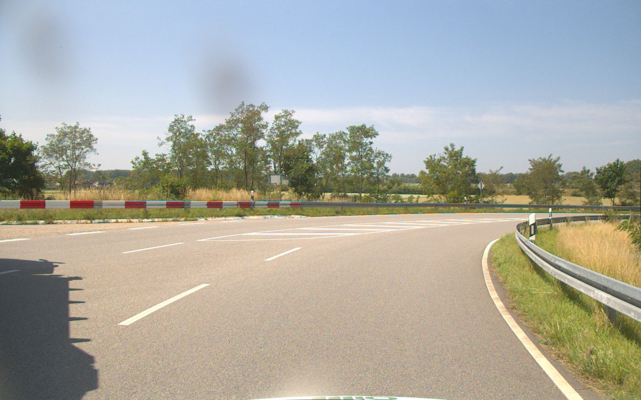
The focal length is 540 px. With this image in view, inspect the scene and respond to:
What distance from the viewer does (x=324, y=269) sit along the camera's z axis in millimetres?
11303

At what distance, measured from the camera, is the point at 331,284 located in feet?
30.7

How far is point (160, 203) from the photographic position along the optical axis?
80.5ft

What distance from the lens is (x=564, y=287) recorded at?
7.93 m

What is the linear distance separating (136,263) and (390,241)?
9908 millimetres

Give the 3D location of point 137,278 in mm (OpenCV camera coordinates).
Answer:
(-3231, 1334, 9259)

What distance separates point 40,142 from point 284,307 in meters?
31.8

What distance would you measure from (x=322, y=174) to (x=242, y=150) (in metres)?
6.98

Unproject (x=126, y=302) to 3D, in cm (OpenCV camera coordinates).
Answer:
(-266, 135, 721)

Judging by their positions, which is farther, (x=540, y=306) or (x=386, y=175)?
(x=386, y=175)

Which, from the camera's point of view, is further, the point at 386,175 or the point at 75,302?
the point at 386,175

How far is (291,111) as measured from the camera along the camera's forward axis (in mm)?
40093

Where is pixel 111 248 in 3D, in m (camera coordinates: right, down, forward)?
(-5.34, 1.22, 13.42)

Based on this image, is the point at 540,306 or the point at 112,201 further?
the point at 112,201

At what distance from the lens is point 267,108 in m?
39.8

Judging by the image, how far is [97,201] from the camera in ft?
75.7

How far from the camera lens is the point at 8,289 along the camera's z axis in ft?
25.4

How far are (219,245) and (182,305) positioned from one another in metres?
7.85

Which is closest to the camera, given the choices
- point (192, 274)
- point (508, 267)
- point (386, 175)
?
point (192, 274)

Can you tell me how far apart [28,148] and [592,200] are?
56336 mm

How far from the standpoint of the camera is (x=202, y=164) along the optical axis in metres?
36.2

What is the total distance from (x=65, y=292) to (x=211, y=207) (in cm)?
1884

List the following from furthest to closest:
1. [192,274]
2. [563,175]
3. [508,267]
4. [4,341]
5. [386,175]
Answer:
[563,175], [386,175], [508,267], [192,274], [4,341]
